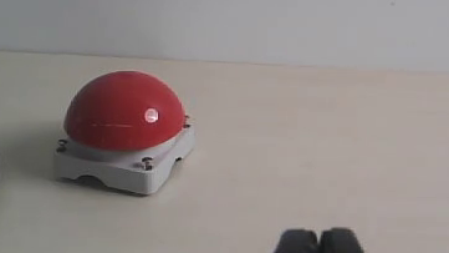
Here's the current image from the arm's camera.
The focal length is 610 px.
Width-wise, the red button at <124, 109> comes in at 3.3 inches.
